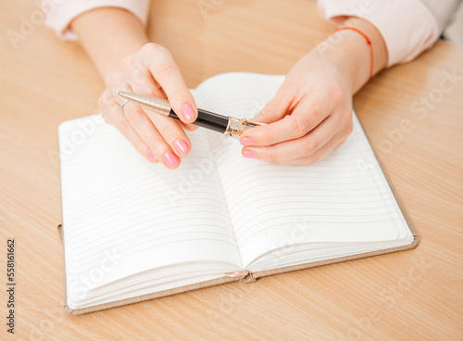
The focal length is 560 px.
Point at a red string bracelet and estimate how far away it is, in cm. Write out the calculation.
Location: (368, 43)
Edge pixels: (348, 26), (372, 77)
Span in the image = sqrt((372 - 348)**2 + (77 - 26)**2) = 56 px
Physical span ~ 5.7 cm
Depth = focal length * physical span / span in the image = 560 * 5.7 / 56 = 57.0 cm
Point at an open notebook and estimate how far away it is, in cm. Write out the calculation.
Location: (214, 207)
Edge pixels: (64, 218), (392, 195)
Span in the image = sqrt((392 - 64)**2 + (218 - 195)**2) = 329 px
Physical span ~ 27.3 cm
Depth = focal length * physical span / span in the image = 560 * 27.3 / 329 = 46.5 cm
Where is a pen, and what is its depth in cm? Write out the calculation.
Location: (201, 120)
Edge pixels: (116, 93), (262, 124)
Span in the image = sqrt((262 - 116)**2 + (124 - 93)**2) = 149 px
Physical span ~ 12.3 cm
Depth = focal length * physical span / span in the image = 560 * 12.3 / 149 = 46.2 cm
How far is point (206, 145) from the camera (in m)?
0.51
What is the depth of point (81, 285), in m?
0.43
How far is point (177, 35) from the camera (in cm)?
63.1
